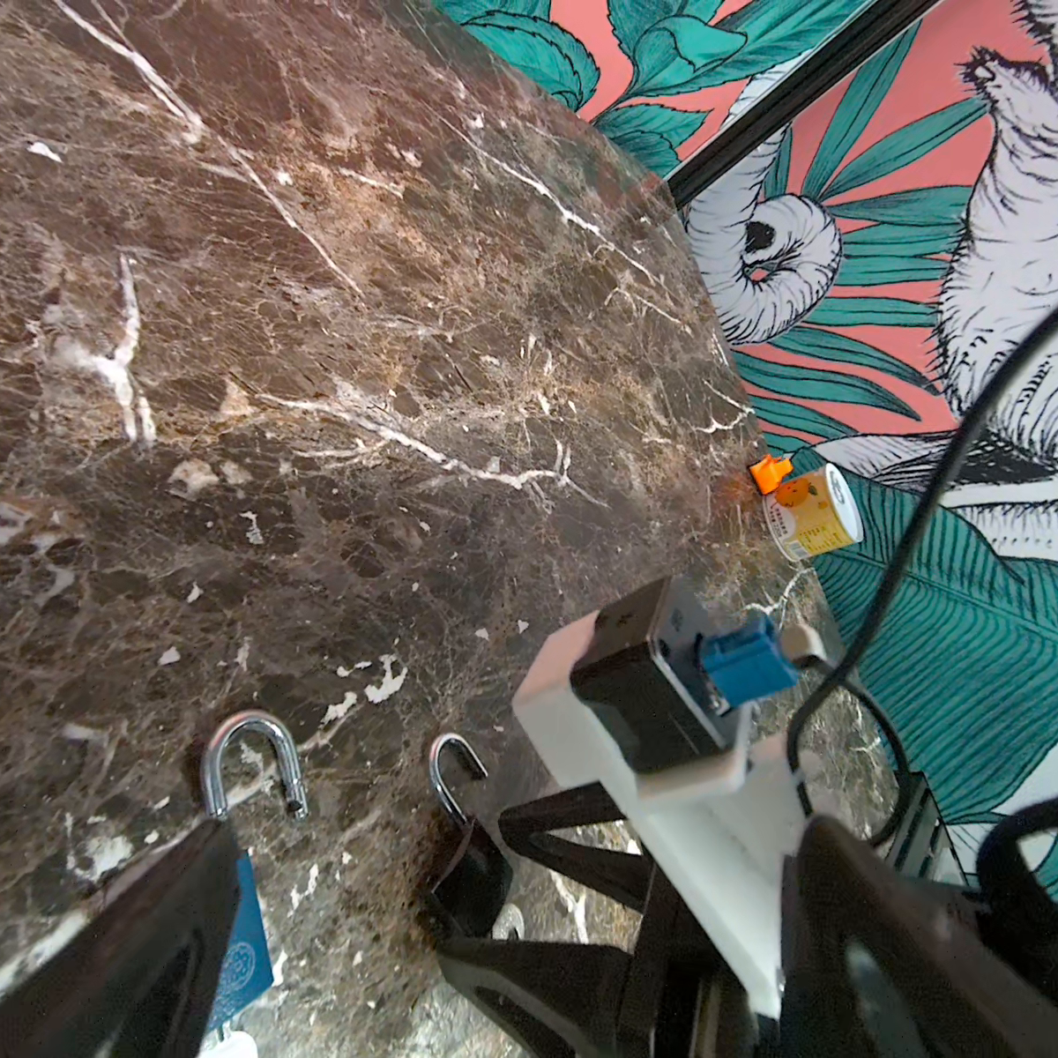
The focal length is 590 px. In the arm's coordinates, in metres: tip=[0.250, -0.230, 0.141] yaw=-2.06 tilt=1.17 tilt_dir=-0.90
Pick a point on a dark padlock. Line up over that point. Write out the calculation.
Dark padlock: pixel (466, 897)
Going straight down, the gripper lands at: (200, 875)
Gap right in the image ≈ 0.091 m
Gap up in the image ≈ -0.006 m
Image right, in the arm's axes = (cos(yaw), sin(yaw)) = (cos(-2.06), sin(-2.06)) = (-0.470, -0.883)
Image up, in the arm's axes = (-sin(yaw), cos(yaw)) = (0.883, -0.470)
Move = gap right × image right + gap up × image up = 0.091 × (-0.470, -0.883) + (-0.006) × (0.883, -0.470) = (-0.048, -0.078) m
New position = tip + move = (0.250, -0.230) + (-0.048, -0.078) = (0.202, -0.308) m
Distance to move = √((-0.048)² + (-0.078)²) = 0.092 m
Lined up already (within 0.02 m)? 0.092 ≥ 0.02, so no
